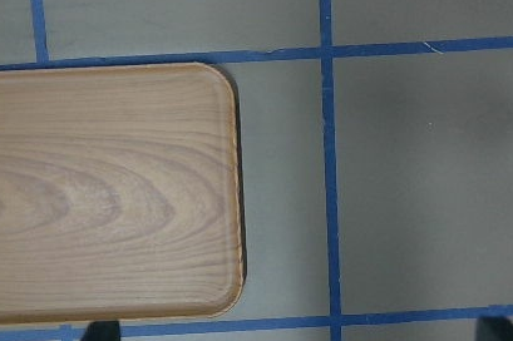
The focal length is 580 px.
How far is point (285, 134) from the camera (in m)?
0.507
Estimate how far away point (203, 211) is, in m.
0.513
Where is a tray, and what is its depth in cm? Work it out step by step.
Position in the image: (60, 194)
Edges: (52, 70), (62, 320)
Span in pixels = √((62 − 52)² + (320 − 70)²) = 250 px
Actual span ≈ 22.3 cm
Distance from the camera = focal length × actual span / span in pixels = 580 × 22.3 / 250 = 51.7 cm
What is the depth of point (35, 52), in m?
0.497
